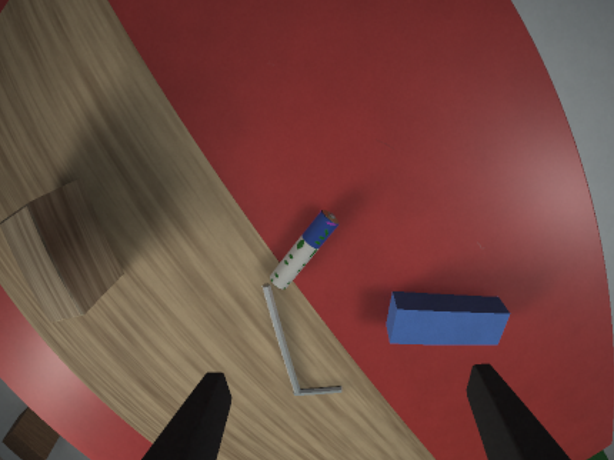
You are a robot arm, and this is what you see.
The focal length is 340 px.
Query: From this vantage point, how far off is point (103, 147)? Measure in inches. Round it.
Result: Roughly 6 inches.
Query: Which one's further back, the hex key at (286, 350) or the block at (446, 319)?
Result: The hex key.
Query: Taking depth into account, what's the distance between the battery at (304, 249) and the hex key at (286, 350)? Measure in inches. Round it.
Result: Roughly 3 inches.
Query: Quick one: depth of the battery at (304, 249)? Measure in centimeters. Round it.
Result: Roughly 16 centimeters.
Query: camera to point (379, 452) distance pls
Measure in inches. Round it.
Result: Roughly 9 inches.
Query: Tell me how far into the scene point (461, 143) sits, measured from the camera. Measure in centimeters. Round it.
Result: Roughly 14 centimeters.
